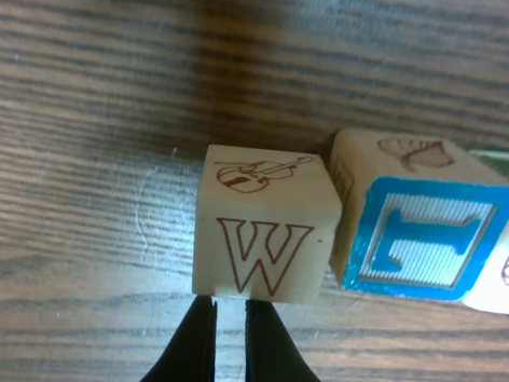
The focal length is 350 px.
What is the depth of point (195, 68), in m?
0.089
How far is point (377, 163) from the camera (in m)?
0.074
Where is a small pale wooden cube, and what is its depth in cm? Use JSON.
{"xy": [269, 213], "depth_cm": 7.2}
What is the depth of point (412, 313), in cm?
12.3
